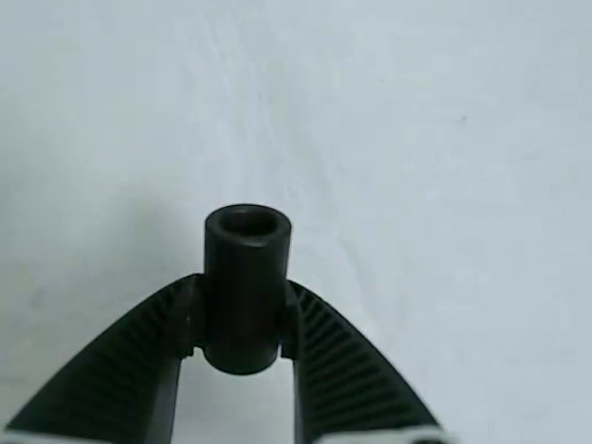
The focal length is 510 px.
How wide is the black sleeve at (245, 272), for grasping purposes, in centimetres? Tell me briefly. Approximately 2.0cm.
The black sleeve at (245, 272), length end to end, in centimetres? Tell me briefly. 4.4cm or so.
